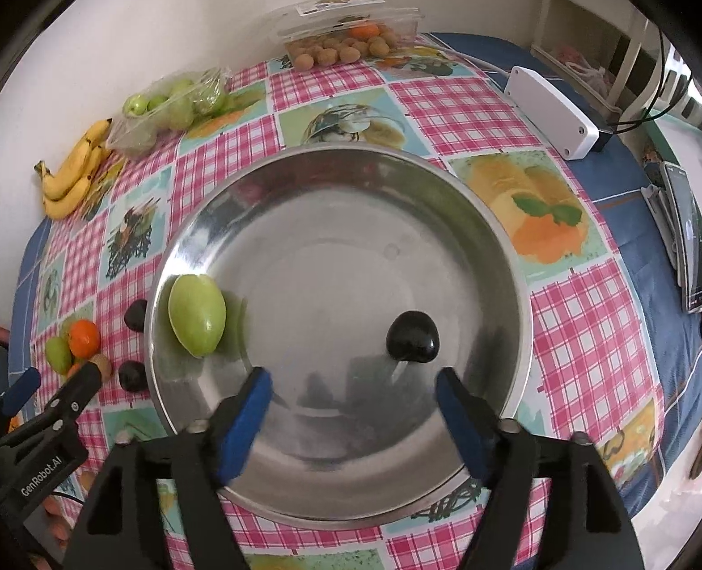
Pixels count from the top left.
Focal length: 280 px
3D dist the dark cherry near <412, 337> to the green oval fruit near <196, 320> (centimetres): 12
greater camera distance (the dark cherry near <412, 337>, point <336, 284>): point <336, 284>
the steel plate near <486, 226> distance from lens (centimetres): 14
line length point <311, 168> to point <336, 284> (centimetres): 8
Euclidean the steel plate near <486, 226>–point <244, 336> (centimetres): 16
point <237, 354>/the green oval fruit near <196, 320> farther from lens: point <237, 354>
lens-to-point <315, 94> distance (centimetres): 24
